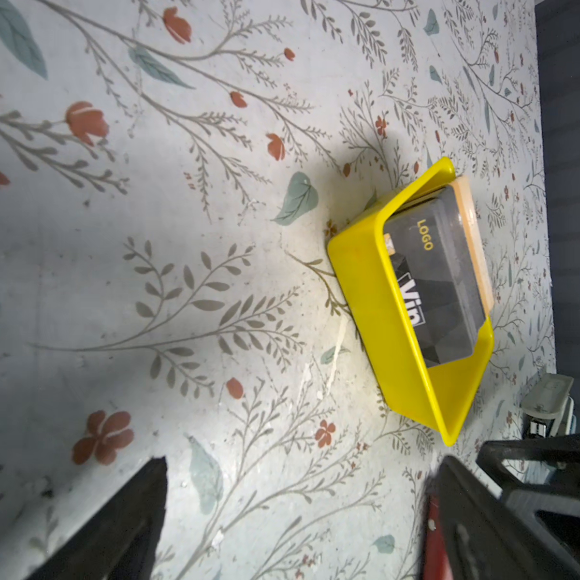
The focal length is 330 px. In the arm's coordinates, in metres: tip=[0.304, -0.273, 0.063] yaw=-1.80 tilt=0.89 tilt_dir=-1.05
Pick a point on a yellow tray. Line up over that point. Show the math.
Yellow tray: pixel (431, 395)
Where the gripper would land: (215, 437)
Error right in the picture ≈ 0.099 m
Error up in the picture ≈ 0.007 m
Picture right, in the arm's axes = (cos(yaw), sin(yaw)) = (cos(-1.80), sin(-1.80)) = (-0.227, -0.974)
Picture up, in the arm's axes = (-sin(yaw), cos(yaw)) = (0.974, -0.227)
Move = error right · picture right + error up · picture up = 0.099 · (-0.227, -0.974) + 0.007 · (0.974, -0.227) = (-0.016, -0.098) m
Goal = tip + move = (0.304, -0.273) + (-0.016, -0.098) = (0.288, -0.371) m
Length of the move = √((-0.016)² + (-0.098)²) = 0.099 m
Lined up already (within 0.02 m)? 0.099 ≥ 0.02, so no
